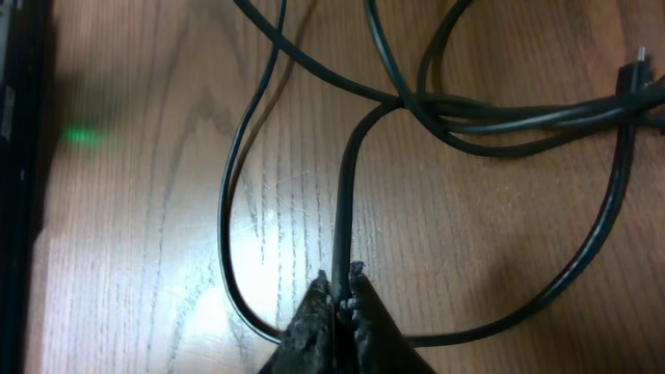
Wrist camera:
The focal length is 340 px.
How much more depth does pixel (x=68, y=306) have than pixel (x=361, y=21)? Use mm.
37 mm
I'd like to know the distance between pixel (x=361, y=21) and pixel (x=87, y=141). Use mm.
228 mm
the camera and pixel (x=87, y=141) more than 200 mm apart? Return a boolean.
True
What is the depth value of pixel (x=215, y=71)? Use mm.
232 mm
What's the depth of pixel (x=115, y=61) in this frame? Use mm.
269 mm
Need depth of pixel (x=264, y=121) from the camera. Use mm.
211 mm
